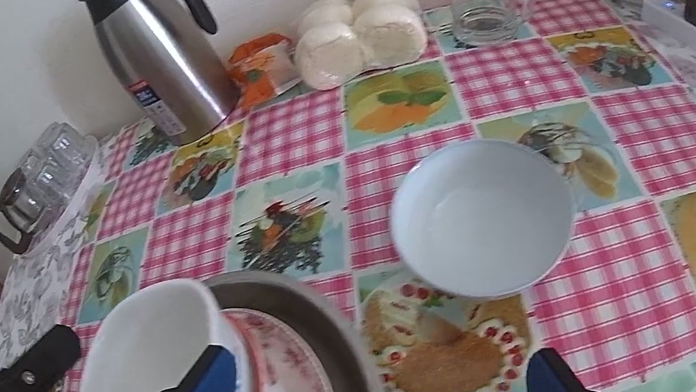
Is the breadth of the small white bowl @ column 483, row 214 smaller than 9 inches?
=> Yes.
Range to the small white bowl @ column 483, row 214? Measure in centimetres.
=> 25.6
